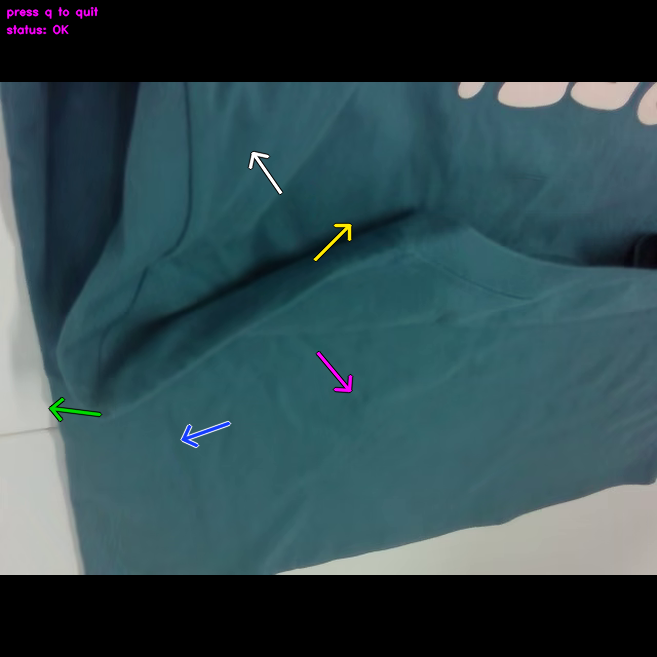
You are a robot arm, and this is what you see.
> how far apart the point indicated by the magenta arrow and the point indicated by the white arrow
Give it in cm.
17.9 centimeters
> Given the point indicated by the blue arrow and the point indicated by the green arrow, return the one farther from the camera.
the point indicated by the blue arrow
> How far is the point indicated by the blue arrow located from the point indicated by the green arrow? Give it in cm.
7.8 centimeters
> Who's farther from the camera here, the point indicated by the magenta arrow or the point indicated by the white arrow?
the point indicated by the magenta arrow
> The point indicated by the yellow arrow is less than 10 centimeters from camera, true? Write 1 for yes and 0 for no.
0
